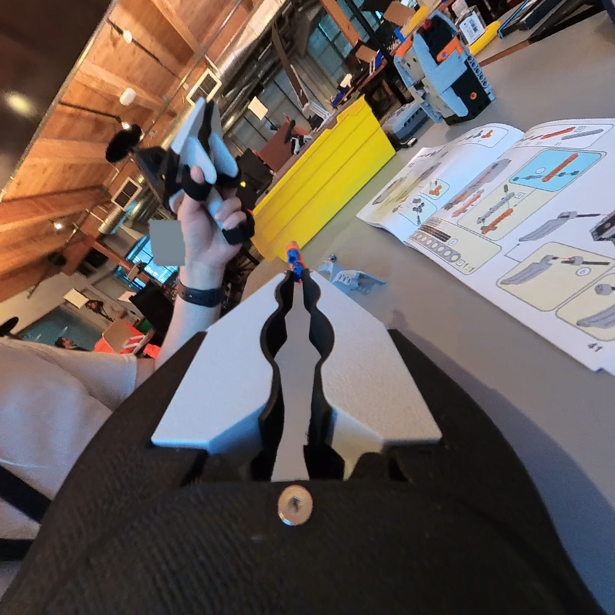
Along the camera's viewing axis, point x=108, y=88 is 378.8 centimeters out.
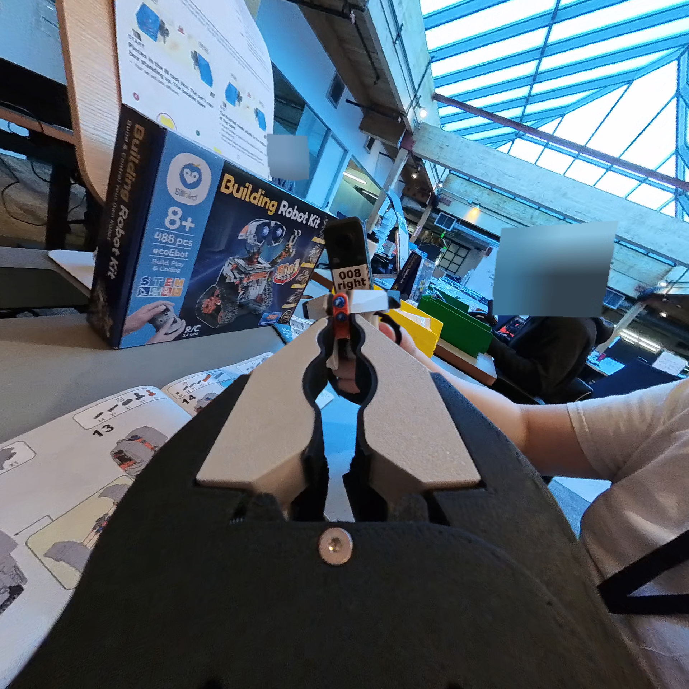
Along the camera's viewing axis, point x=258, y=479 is 6.5 centimeters out.
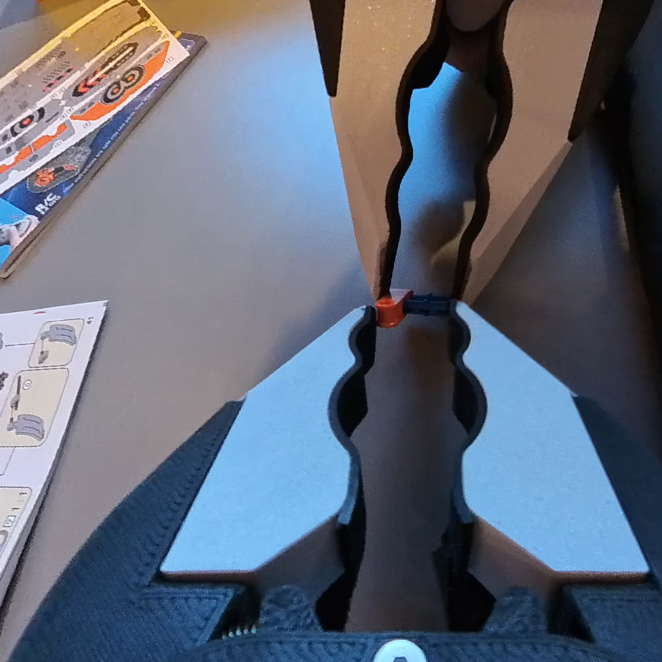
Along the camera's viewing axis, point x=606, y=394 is 13.2 centimeters out.
